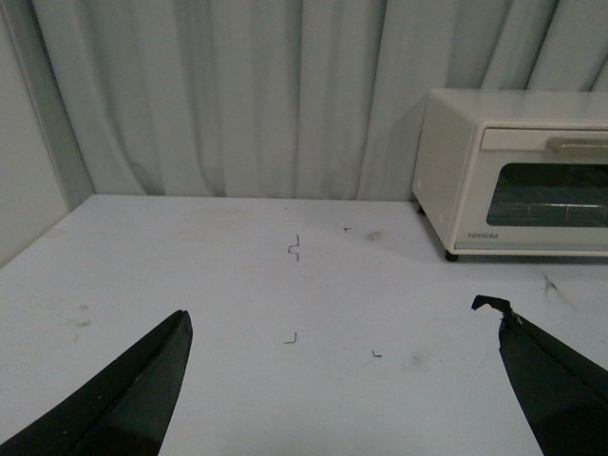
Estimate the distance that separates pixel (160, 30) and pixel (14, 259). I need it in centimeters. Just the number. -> 39.0
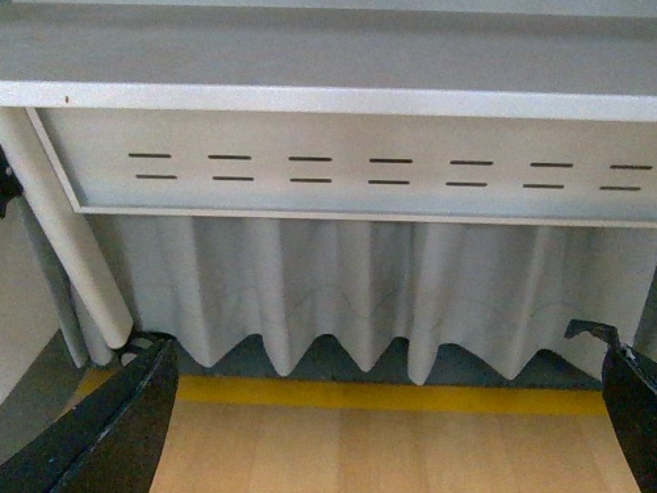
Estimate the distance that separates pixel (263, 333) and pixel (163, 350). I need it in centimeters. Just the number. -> 70.9
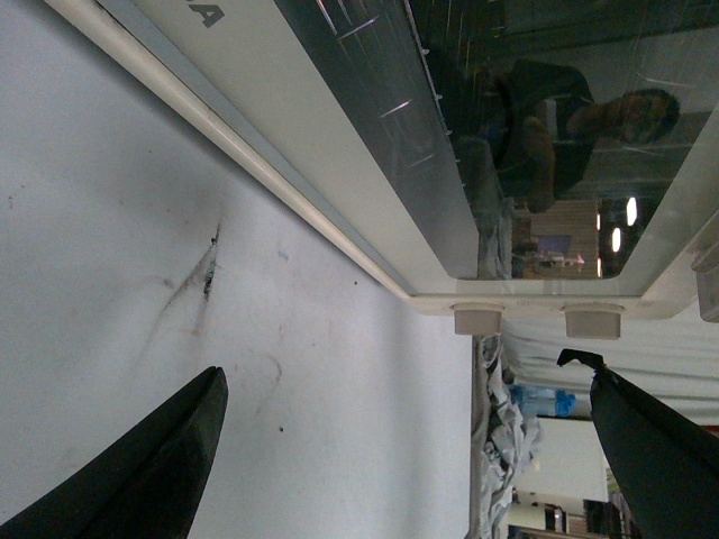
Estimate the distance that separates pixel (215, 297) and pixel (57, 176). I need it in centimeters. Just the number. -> 6.9
